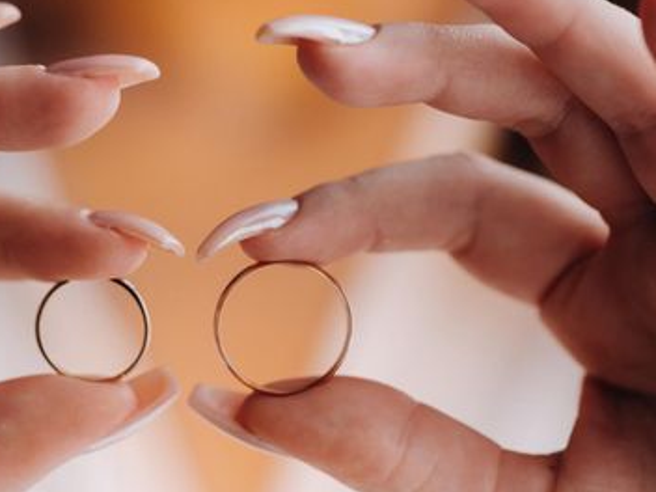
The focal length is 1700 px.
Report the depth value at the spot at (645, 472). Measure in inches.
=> 9.7 inches
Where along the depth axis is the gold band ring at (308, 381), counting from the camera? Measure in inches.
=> 9.9 inches
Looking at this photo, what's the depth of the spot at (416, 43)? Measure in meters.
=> 0.240 meters
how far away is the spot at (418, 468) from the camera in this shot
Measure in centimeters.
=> 24.3 centimeters
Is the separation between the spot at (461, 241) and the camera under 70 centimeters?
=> yes
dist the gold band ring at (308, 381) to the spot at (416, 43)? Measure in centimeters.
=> 5.2 centimeters
